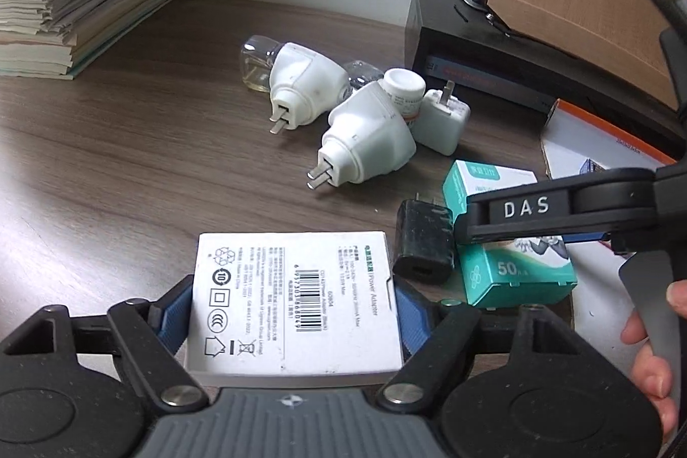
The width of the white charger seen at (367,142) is 5.2 centimetres.
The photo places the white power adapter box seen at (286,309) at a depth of 12.5 centimetres.
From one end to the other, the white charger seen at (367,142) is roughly 7.3 centimetres.
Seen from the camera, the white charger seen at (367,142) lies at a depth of 23.4 centimetres.
